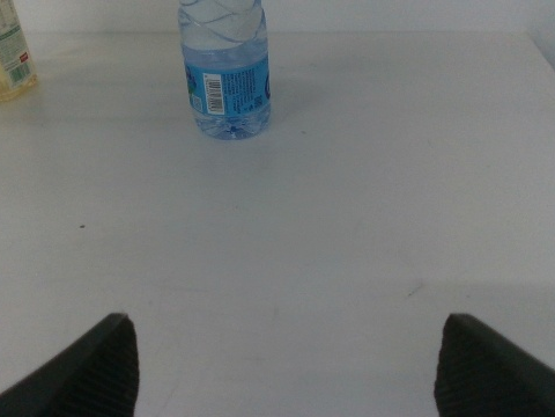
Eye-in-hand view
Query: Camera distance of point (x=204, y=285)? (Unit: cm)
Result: 29.6 centimetres
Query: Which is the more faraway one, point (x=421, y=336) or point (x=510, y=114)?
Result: Point (x=510, y=114)
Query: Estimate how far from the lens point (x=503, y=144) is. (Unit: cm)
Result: 39.9 centimetres
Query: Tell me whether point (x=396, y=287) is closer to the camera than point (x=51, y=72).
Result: Yes
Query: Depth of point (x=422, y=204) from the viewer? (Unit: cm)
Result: 34.7 centimetres
